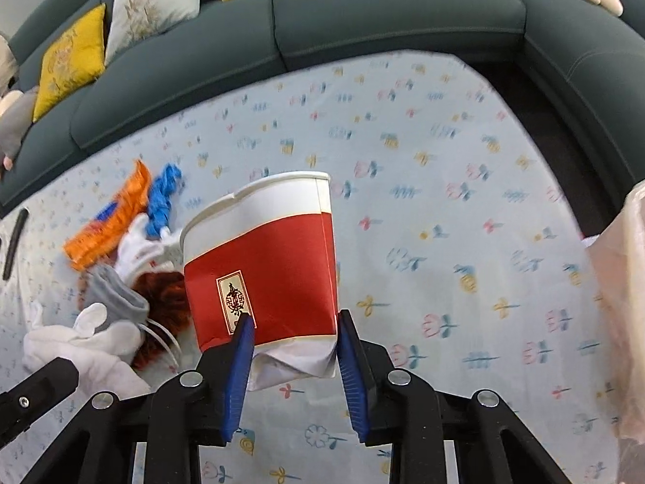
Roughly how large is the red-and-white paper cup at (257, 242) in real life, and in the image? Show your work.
Physical size ~ 7.1 cm
Edges: (253, 182), (265, 348)
Size in the image = sqrt((265 - 253)**2 + (348 - 182)**2) = 166 px
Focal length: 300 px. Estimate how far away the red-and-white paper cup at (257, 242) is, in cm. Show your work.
Distance from the camera = focal length * physical size / size in the image = 300 * 7.1 / 166 = 12.8 cm
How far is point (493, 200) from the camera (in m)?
0.201
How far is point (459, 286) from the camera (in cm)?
18.5
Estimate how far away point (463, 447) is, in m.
0.060
